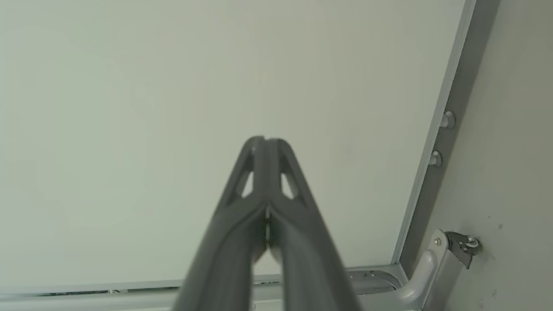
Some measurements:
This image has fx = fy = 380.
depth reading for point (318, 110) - 73 cm
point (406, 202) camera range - 90 cm
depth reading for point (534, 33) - 61 cm
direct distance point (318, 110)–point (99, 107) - 40 cm
